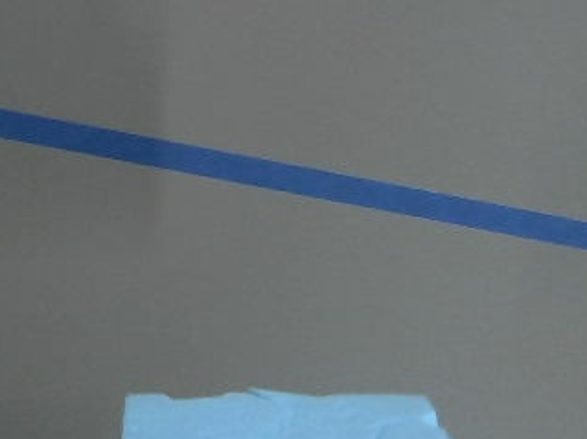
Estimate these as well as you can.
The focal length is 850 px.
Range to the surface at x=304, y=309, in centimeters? Looks like 31.3 centimeters.
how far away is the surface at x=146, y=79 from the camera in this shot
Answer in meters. 0.293 meters or so.
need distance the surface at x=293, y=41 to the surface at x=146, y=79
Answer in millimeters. Around 54 millimeters, point to point.
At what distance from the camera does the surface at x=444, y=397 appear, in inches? Its depth is about 12.8 inches.
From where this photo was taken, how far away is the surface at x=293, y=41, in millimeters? About 298 millimeters.
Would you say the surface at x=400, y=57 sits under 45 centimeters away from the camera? yes
